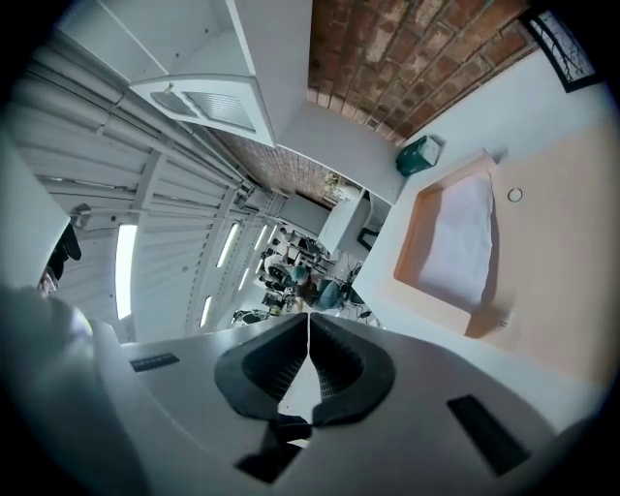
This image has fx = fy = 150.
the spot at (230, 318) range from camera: 4.1 m
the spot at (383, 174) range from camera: 0.5 m
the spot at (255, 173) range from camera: 2.6 m
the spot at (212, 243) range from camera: 3.0 m
